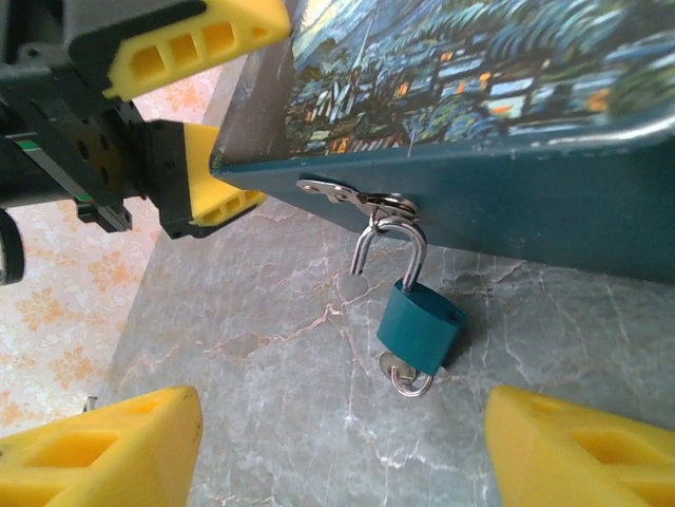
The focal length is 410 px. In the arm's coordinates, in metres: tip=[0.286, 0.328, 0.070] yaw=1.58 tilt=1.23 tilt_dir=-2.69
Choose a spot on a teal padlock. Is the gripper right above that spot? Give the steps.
Teal padlock: pixel (420, 326)
Where the gripper would land: (482, 429)
Gap right in the picture ≈ -0.003 m
Gap up in the picture ≈ 0.028 m
Picture right, in the arm's axes = (cos(yaw), sin(yaw)) = (cos(1.58), sin(1.58)) = (-0.009, 1.000)
Picture up, in the arm's axes = (-sin(yaw), cos(yaw)) = (-1.000, -0.009)
Move = gap right × picture right + gap up × picture up = -0.003 × (-0.009, 1.000) + 0.028 × (-1.000, -0.009) = (-0.028, -0.003) m
Goal = tip + move = (0.286, 0.328) + (-0.028, -0.003) = (0.258, 0.325) m
Length of the move = √((-0.028)² + (-0.003)²) = 0.028 m
Lined up (within 0.02 m)? 0.028 ≥ 0.02, so no
